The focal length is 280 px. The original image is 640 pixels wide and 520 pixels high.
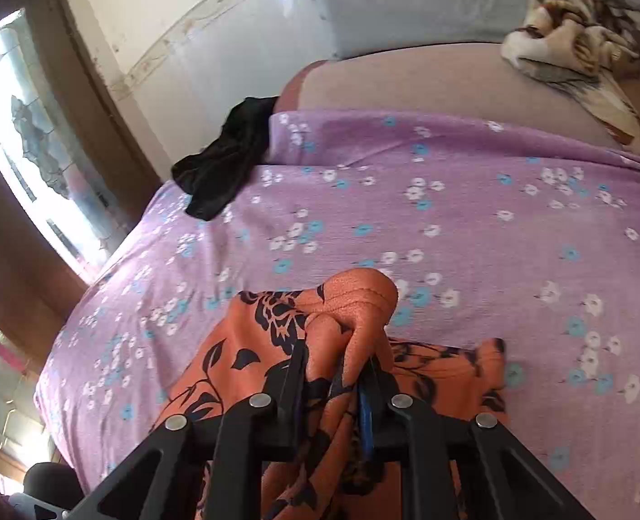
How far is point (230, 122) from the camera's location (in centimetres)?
65.1

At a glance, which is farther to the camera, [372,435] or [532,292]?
[532,292]

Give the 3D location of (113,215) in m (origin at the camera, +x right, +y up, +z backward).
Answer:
(-0.887, 0.204, -0.948)

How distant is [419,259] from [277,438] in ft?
0.838

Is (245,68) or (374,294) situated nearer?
(374,294)

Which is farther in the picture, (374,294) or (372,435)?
(374,294)

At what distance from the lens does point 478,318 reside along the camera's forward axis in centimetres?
21.2

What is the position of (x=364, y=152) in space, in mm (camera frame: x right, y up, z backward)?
(75, 182, -441)

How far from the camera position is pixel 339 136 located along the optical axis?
439 millimetres

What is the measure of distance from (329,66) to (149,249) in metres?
0.561

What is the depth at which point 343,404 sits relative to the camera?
79 millimetres

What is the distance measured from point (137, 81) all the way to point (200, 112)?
1.334 ft

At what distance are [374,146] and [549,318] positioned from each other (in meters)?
0.359

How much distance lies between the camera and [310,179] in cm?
46.4

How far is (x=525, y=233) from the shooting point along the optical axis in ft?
0.819

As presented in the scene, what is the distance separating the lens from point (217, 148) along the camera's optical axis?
0.645 m

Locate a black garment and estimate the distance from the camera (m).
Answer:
(227, 167), 0.549 m

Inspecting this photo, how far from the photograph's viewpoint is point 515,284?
0.217 meters
